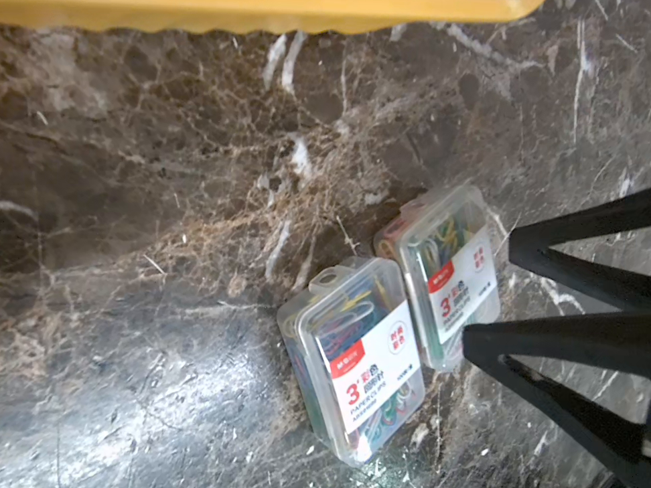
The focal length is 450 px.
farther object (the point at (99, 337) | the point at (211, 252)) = point at (211, 252)
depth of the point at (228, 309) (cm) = 16.4
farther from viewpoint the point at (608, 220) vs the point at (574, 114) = point at (574, 114)
